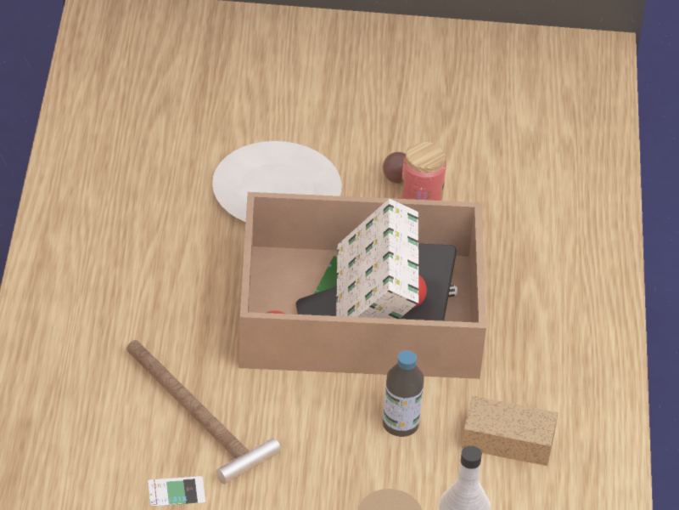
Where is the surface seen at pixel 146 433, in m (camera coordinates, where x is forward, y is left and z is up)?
(4.068, 0.310, -0.287)

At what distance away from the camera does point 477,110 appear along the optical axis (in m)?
4.68

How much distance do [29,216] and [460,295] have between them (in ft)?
2.51

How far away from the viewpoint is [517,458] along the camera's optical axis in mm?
4064

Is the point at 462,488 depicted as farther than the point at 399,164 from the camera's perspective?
No

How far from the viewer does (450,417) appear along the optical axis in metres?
4.13

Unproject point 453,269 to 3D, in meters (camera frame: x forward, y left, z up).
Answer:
(4.373, -0.197, -0.024)

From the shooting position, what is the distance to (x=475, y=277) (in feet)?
13.86

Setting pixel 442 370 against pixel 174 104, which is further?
pixel 174 104

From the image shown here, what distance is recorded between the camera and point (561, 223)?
14.675 ft

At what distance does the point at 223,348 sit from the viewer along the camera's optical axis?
4.21 m

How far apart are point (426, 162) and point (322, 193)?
0.22 m

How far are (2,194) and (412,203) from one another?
4.644 feet

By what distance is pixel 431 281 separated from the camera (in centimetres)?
429.4

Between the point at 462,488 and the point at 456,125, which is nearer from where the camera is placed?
the point at 462,488

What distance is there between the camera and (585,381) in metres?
4.20

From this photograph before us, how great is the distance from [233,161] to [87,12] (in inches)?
20.27
